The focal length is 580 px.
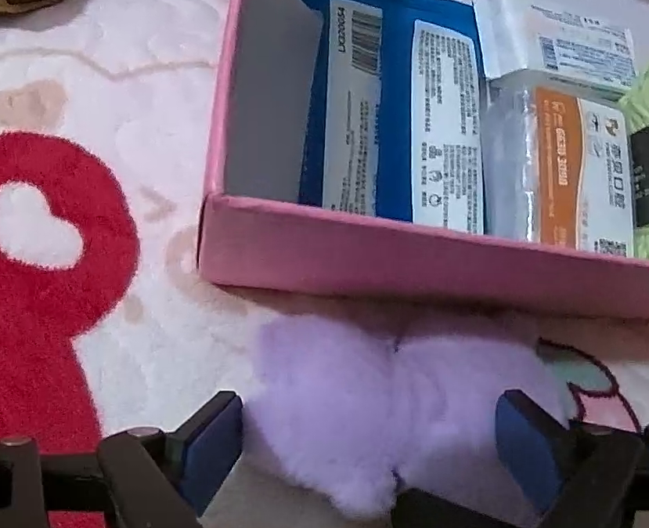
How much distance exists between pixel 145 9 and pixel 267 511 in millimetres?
228

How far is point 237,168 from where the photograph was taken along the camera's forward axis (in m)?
0.211

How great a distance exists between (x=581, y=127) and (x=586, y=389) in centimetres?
10.0

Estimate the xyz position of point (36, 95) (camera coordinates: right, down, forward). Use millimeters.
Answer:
(-120, -70, 219)

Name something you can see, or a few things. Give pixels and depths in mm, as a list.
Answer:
- purple plush [399,410]: 153 mm

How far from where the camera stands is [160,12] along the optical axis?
26.0cm

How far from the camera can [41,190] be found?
19.7cm

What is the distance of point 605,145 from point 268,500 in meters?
0.176

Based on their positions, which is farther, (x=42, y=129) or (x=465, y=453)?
(x=42, y=129)

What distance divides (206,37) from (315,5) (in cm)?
6.0

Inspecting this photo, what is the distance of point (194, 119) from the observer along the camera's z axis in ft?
0.751

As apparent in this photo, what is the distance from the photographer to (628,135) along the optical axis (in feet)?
0.711

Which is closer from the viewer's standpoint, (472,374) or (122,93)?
(472,374)

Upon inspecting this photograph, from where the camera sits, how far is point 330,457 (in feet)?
0.482

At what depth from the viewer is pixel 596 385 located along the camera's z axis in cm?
20.6

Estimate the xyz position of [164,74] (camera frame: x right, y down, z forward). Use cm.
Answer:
(-6.9, -8.1, 24.0)

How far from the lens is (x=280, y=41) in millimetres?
228

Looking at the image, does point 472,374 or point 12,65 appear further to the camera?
point 12,65
